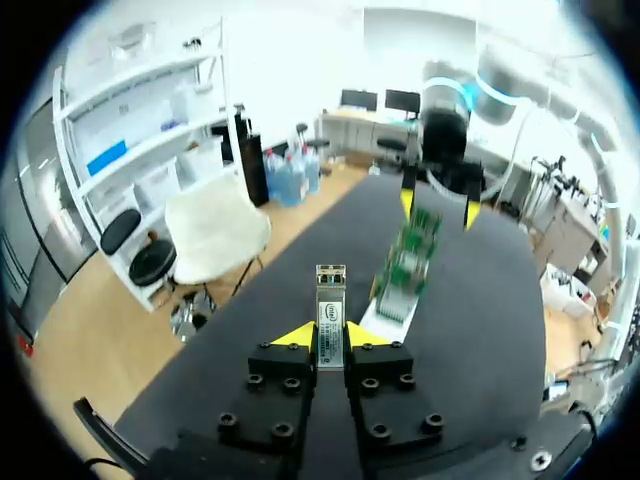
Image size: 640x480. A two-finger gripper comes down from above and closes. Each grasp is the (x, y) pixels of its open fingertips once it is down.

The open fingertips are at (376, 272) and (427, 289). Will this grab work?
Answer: Yes

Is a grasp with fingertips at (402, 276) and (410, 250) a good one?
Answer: No

